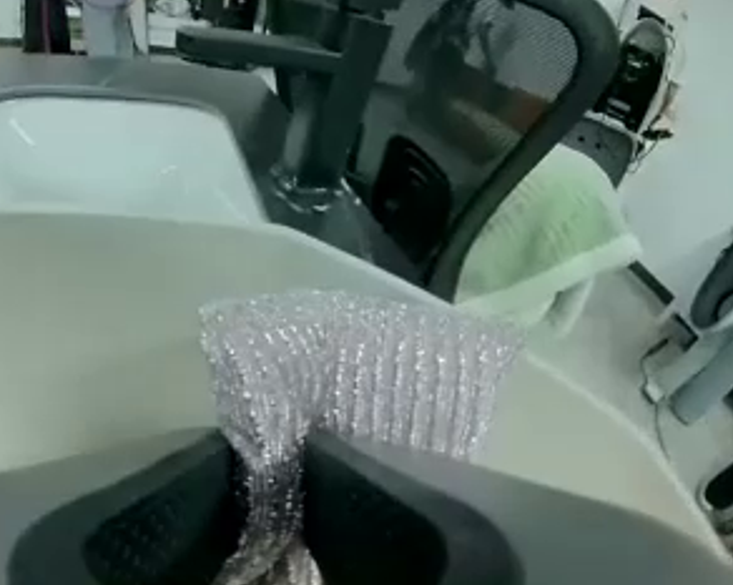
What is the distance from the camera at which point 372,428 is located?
4.48 inches

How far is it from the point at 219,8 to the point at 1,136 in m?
3.647

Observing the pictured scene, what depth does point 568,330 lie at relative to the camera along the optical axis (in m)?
0.831

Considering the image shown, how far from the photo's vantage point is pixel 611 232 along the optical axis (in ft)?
2.089

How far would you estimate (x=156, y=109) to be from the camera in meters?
0.387

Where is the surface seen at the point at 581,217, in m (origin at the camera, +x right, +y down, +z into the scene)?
(0.380, -0.122, 0.638)

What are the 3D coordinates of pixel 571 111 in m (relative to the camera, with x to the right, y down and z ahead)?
(0.233, -0.190, 0.379)

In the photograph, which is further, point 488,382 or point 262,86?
point 262,86

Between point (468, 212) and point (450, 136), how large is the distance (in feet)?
0.365

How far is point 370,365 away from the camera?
11.5cm

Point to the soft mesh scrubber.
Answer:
(347, 380)

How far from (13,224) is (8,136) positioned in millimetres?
376

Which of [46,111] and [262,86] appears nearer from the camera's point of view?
[46,111]

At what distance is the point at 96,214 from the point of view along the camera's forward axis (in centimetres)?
7.8

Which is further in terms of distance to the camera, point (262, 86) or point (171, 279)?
point (262, 86)

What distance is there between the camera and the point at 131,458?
75 mm

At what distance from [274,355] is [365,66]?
9.16 inches

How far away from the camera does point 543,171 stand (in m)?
0.642
